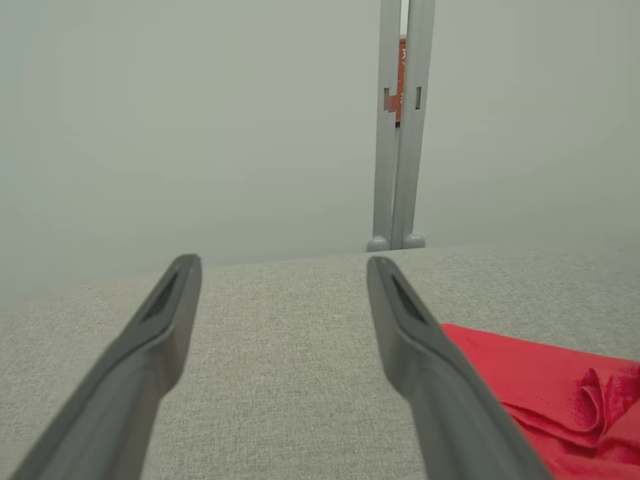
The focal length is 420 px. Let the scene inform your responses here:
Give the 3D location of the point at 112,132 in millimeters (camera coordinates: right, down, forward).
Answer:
(-333, -175, 634)

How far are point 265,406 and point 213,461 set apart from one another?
47 mm

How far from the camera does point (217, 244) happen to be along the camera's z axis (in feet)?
2.450

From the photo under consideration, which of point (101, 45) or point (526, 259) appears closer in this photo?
point (526, 259)

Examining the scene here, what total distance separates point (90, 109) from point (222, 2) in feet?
0.848

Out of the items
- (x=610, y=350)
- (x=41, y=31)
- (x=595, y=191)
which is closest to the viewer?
(x=610, y=350)

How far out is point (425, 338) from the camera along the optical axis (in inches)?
3.35

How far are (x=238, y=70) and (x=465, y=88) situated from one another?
0.363 metres

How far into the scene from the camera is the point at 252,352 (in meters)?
0.309

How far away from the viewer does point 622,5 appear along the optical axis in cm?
67.1

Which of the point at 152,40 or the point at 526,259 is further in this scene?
the point at 152,40

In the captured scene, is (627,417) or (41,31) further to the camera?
(41,31)

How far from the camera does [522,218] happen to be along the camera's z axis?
815 mm

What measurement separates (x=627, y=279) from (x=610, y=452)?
229 mm

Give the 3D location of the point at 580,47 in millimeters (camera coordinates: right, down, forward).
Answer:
(406, -301, 690)

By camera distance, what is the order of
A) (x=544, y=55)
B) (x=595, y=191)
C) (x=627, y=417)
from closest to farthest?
(x=627, y=417) < (x=544, y=55) < (x=595, y=191)

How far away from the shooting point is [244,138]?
673mm

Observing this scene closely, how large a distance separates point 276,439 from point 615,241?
440 mm

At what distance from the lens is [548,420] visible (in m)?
0.251

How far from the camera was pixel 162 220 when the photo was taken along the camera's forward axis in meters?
0.711

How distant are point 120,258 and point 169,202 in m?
0.151

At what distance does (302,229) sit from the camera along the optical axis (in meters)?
0.761

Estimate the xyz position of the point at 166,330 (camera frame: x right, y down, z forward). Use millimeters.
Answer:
(-30, 18, 77)
